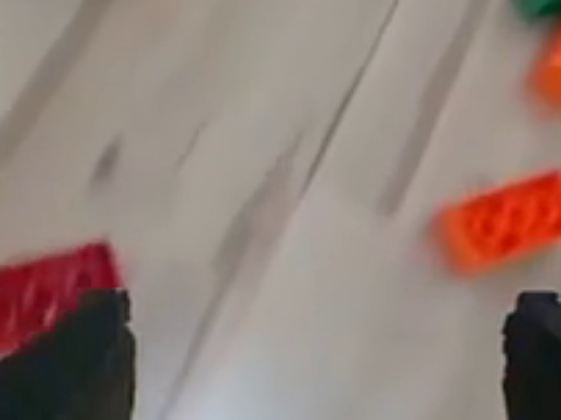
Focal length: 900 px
Distance, the point at [341, 247] to the point at [551, 48]?
A. 34.7 centimeters
B. 15.9 centimeters
C. 75.5 centimeters
B
What is the depth value of the point at [106, 20]?
A. 40.4 centimeters
B. 20.4 centimeters
C. 10.3 centimeters
D. 79.9 centimeters
A
Calculate the distance from the point at [460, 214] to the point at [415, 263].
A. 1.1 centimeters
B. 3.1 centimeters
C. 0.6 centimeters
D. 1.8 centimeters
B
Need the farther of the point at [67, 338] and the point at [507, 15] from the camera.
A. the point at [507, 15]
B. the point at [67, 338]
A
How far away from the viewer does the point at [415, 263] sit?
A. 126.2 centimeters
B. 41.8 centimeters
C. 72.7 centimeters
B
How far into the scene is the point at [551, 48], counting from the camera?
A. 118.6 centimeters
B. 46.4 centimeters
C. 74.1 centimeters
B
Estimate the distance that separates the point at [106, 20] and the point at [67, 338].
A. 21.5 centimeters
B. 33.4 centimeters
B
How far away from the viewer does the point at [460, 214] sit?
A. 66.2 centimeters
B. 40.8 centimeters
B
